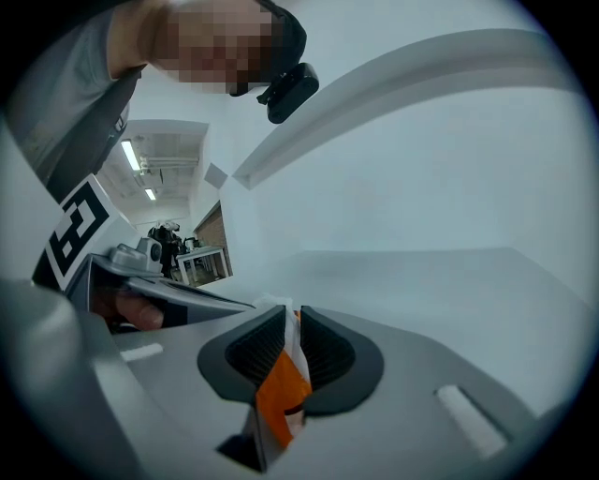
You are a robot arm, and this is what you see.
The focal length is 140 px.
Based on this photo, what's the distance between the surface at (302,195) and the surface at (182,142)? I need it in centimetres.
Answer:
350.7 centimeters.
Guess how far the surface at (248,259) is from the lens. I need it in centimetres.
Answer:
126.4 centimeters.
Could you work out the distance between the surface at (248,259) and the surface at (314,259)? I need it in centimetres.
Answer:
79.6 centimeters.
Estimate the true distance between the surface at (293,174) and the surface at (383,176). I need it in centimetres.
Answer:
53.9 centimeters.
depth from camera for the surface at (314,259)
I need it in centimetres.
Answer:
68.6 centimeters.
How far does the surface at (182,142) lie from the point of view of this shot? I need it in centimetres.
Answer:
226.2 centimeters.
